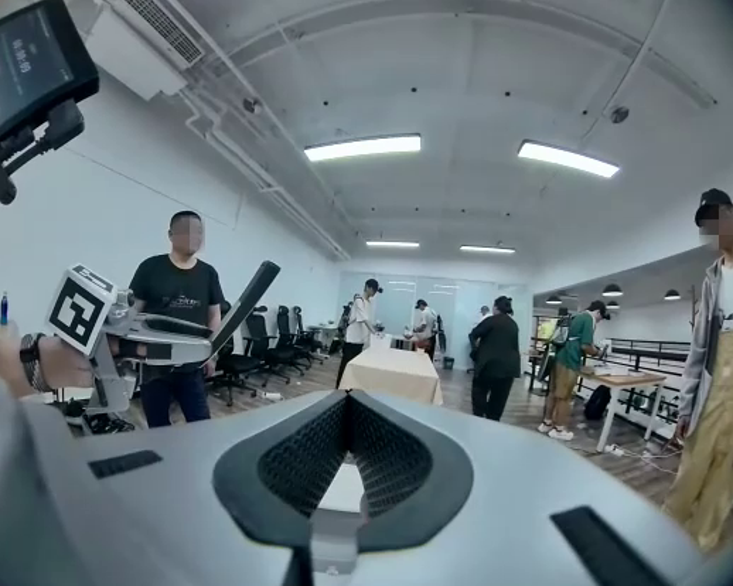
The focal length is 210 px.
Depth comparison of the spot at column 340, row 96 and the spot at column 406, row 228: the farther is the spot at column 406, row 228.
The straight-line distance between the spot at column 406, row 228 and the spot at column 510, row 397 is 4.47 meters.
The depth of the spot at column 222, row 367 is 2.14 meters.
